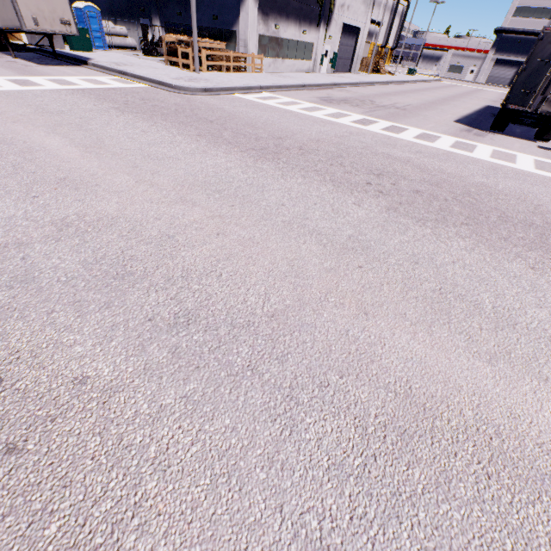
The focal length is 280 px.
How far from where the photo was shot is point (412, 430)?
2326 mm

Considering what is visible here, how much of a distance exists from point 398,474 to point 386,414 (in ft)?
1.45

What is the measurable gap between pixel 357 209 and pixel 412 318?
9.30 feet

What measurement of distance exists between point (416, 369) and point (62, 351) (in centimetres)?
340

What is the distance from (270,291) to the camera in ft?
11.2

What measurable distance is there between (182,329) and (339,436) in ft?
5.80

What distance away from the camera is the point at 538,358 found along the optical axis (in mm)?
3066

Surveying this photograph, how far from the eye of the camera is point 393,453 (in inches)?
85.6

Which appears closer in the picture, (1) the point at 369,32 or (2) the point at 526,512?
(2) the point at 526,512

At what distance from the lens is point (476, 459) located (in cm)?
221

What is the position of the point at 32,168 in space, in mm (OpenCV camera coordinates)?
(-4711, -2076, 5336)

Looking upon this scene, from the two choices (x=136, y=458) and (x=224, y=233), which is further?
(x=224, y=233)

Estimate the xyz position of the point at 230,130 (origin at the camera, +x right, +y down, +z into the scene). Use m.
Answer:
(-1.48, -4.74, 9.01)

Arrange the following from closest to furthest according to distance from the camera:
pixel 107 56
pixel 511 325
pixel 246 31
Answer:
pixel 511 325 → pixel 107 56 → pixel 246 31

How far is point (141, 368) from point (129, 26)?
39418mm

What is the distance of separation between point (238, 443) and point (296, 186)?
5.16 metres

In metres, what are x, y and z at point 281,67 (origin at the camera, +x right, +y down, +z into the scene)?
(0.61, -19.66, 26.05)

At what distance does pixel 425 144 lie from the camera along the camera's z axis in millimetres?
10516

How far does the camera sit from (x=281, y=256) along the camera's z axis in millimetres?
4020

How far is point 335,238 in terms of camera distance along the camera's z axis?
4.54 meters

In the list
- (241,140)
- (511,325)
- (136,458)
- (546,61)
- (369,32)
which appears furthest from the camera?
(369,32)

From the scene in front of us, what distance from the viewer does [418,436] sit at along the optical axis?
229 cm

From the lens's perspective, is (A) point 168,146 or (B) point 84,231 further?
(A) point 168,146
